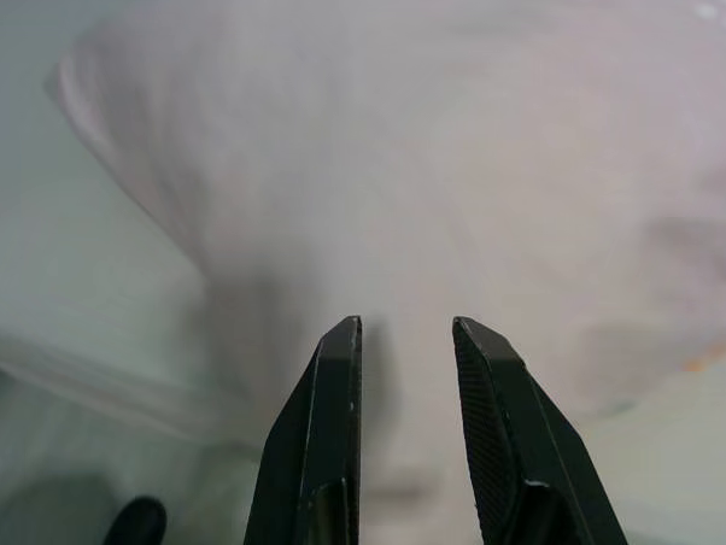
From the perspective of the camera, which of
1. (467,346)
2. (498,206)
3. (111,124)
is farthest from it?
(111,124)

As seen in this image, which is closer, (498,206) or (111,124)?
(498,206)

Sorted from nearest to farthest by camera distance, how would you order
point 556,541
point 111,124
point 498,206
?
point 556,541, point 498,206, point 111,124

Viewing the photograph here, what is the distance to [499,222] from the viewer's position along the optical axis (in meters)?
0.198

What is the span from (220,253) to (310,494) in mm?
176

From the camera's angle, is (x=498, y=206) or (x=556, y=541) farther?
(x=498, y=206)

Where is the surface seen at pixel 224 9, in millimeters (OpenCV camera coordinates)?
(-73, -139, 256)

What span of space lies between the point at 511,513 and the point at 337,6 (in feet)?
0.790

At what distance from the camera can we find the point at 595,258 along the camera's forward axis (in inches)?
7.90

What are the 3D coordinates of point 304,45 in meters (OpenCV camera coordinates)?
(-0.028, -0.109, 0.234)

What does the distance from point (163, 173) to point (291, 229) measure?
0.352 feet

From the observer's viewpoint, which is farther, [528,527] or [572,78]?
[572,78]

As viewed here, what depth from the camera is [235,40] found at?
244mm

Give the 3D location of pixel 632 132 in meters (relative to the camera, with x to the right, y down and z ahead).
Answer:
(0.119, -0.062, 0.213)

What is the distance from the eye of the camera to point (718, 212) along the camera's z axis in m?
0.214

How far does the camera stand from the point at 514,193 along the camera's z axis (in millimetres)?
202

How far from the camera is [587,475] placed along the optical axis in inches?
2.76

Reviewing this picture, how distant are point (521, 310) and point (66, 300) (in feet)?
1.064

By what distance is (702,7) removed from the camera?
0.765ft

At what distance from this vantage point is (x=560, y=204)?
20.2 centimetres

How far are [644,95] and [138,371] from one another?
36.5 cm

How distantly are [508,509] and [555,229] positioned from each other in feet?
0.489

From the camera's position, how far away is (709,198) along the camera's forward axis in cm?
21.3
